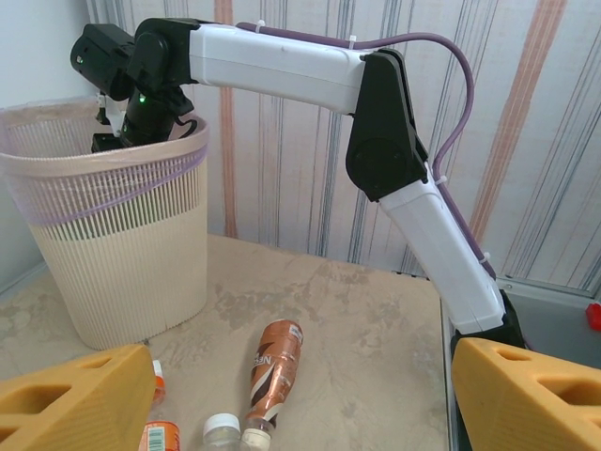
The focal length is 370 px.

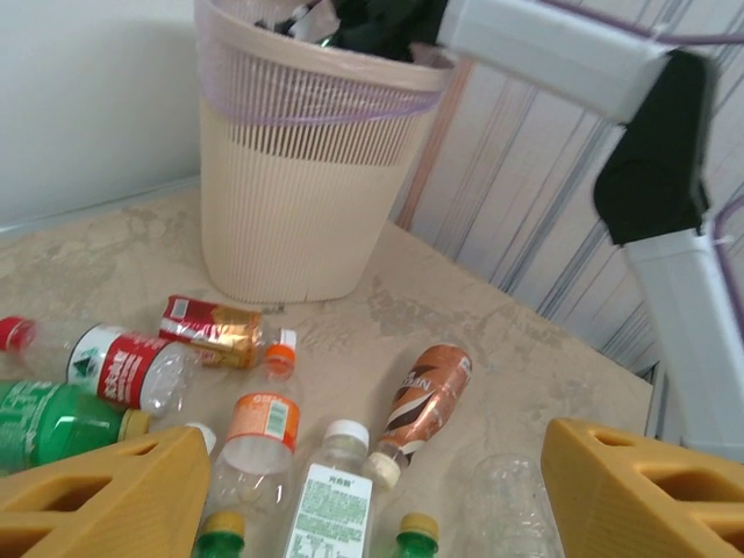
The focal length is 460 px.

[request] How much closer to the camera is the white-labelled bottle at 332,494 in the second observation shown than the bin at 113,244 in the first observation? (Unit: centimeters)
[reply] 9.4 cm
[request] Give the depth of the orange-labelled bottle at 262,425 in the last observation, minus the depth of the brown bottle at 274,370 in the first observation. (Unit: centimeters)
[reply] -9.6 cm
